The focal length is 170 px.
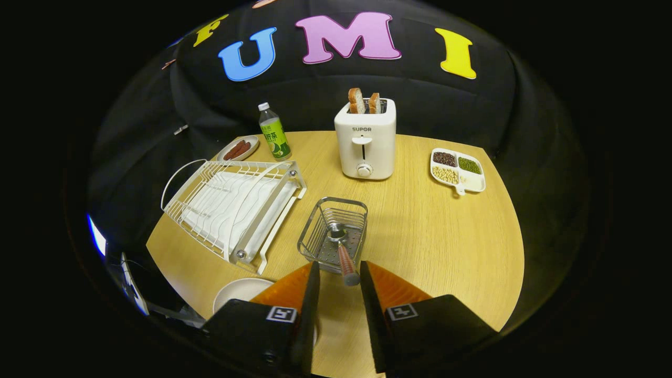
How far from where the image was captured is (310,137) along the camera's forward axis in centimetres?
57.7

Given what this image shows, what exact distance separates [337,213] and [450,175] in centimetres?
28.4

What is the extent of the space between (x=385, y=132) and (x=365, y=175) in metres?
0.114

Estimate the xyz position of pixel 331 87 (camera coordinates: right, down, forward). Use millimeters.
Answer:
(-33, -453, 512)

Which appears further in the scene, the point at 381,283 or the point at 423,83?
the point at 423,83

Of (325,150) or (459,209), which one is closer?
(459,209)

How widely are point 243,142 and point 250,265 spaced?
59.6 centimetres

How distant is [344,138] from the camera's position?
0.315 metres

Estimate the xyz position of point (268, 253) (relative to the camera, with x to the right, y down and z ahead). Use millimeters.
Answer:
(-136, 124, 285)

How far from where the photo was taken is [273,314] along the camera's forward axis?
0.197 ft

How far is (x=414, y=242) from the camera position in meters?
0.262

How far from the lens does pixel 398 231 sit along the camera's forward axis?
28.3 centimetres

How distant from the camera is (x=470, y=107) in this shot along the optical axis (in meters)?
0.446

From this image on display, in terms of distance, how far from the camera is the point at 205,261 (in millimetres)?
279

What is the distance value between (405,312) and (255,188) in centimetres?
43.1

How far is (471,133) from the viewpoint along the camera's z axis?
0.537 meters
